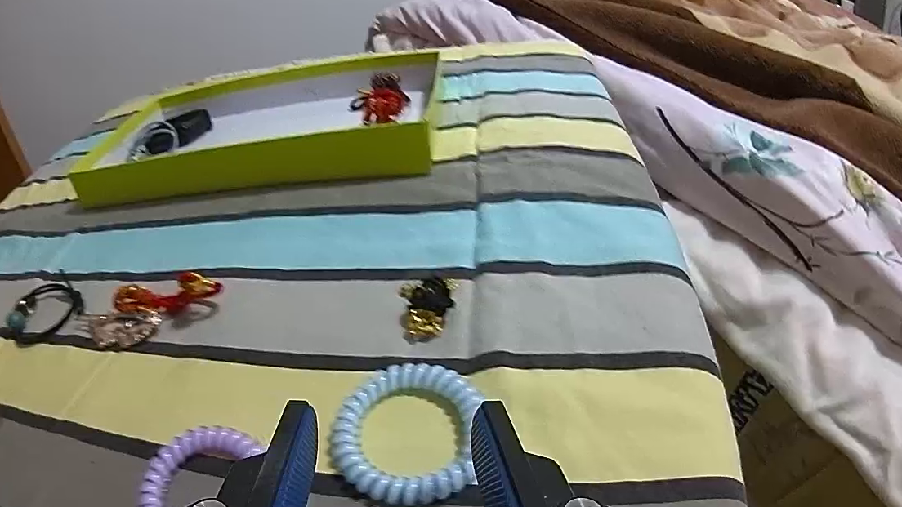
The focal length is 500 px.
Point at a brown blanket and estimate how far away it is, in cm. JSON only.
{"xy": [782, 42], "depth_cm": 48.8}
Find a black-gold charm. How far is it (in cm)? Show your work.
Pixel: (427, 296)
Edges: (427, 276), (432, 337)
Size in the image = √((432 - 427)² + (337 - 276)²) = 61 px
Actual size ≈ 2.5 cm
Distance from the camera = focal length · actual size / size in the image = 500 · 2.5 / 61 = 20.5 cm
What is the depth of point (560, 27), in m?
0.580
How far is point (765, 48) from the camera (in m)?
0.448
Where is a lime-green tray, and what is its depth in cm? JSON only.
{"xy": [282, 123], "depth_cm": 38.8}
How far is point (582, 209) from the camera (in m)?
0.236
